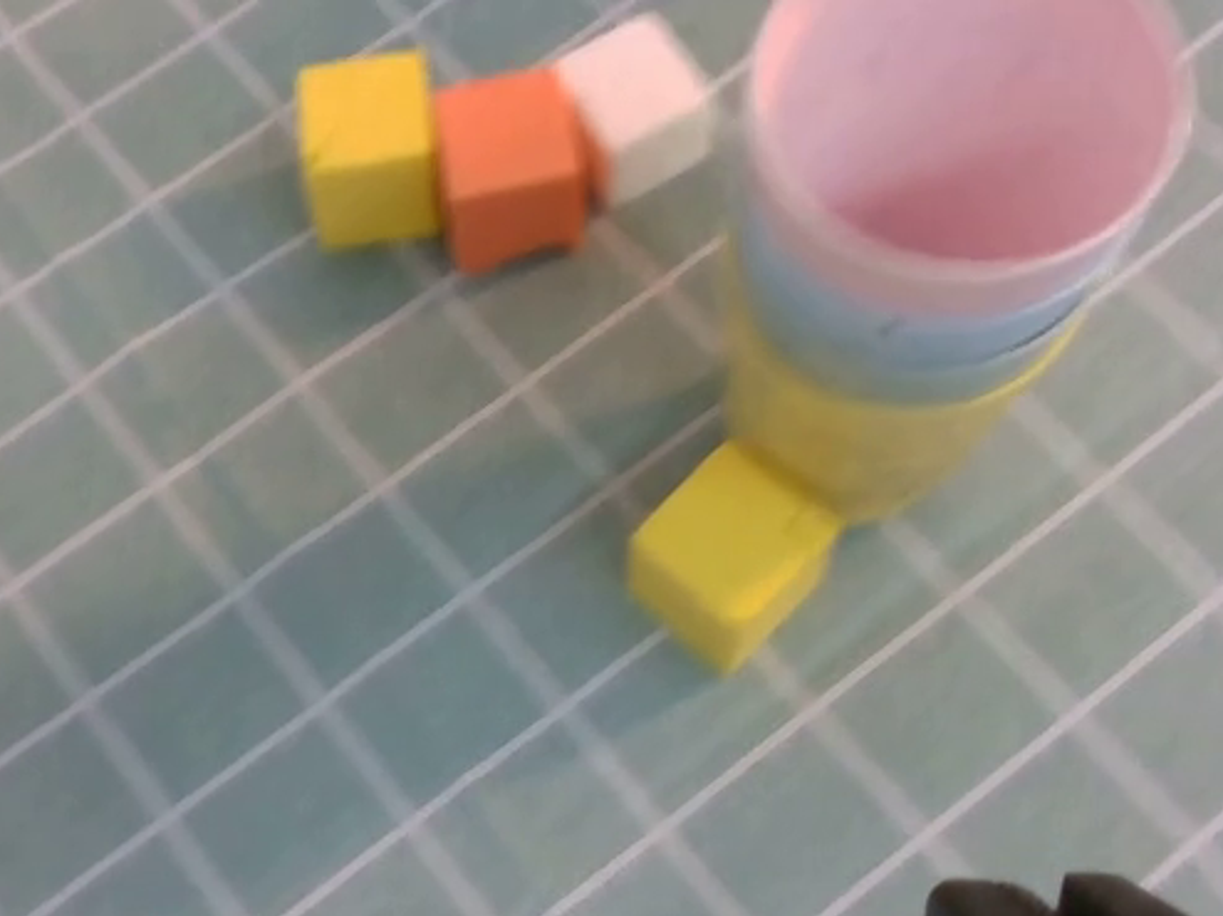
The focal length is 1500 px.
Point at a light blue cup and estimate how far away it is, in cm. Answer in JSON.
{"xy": [838, 335], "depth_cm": 30.0}
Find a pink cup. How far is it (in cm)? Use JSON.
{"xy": [959, 154], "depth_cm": 32.5}
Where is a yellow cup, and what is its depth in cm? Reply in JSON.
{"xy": [865, 456], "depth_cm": 34.2}
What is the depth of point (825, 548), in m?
0.364
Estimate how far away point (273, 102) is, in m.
0.478
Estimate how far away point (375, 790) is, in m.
0.388
